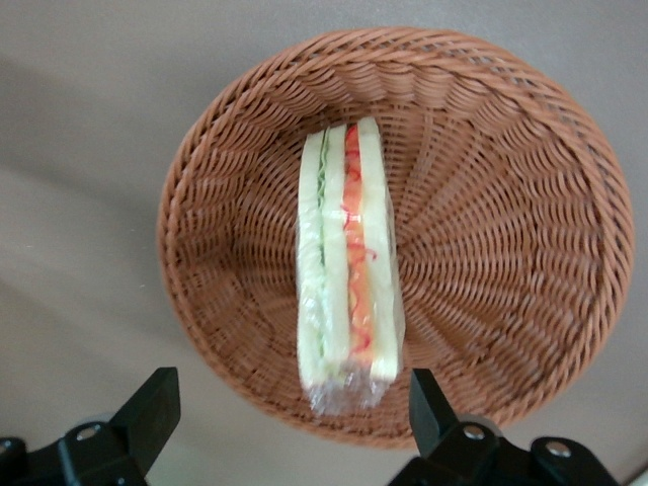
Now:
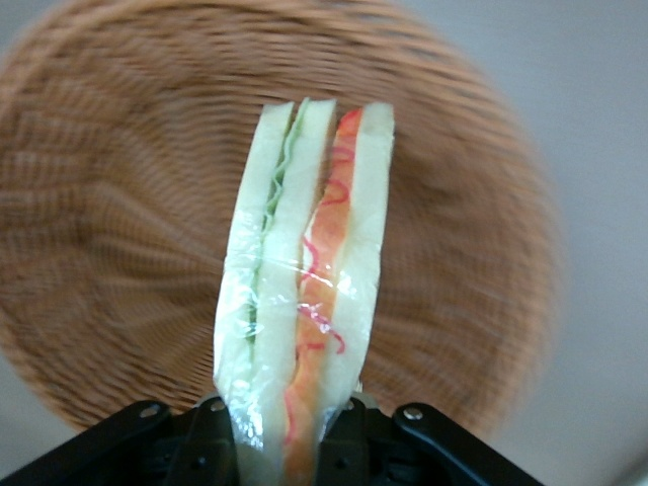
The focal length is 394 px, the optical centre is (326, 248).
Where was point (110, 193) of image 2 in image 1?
[252, 204]
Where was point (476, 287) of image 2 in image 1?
[559, 258]
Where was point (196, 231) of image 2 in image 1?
hidden
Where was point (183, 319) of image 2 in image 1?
hidden
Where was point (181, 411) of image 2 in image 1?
hidden
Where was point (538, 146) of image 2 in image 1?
[608, 137]
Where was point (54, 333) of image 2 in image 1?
[214, 317]
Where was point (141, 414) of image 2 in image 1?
on the gripper
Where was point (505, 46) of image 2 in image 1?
[578, 58]
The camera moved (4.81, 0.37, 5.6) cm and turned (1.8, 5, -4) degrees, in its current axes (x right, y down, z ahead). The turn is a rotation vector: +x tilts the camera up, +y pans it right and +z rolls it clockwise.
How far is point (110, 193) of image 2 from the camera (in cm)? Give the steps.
Match in image 1: (252, 204)
Lens distortion: small
Corrected for the turn = (252, 204) rotated by (-1.8, -5, 4) degrees = (219, 209)
Shift in x = 219 - 110 = 109 px
Pixels from centre = 219 - 326 = -107 px
Depth = (focal length * move right - pixels from centre * move ahead) / shift = (394 * 4.81 - (-107) * 5.6) / 109 = (1895.14 - (-599.2)) / 109 = 2494.34 / 109 = 22.9 cm
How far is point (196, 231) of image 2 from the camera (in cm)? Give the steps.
Match in image 1: hidden, so can't triangulate
Estimated depth ≈ 23.3 cm
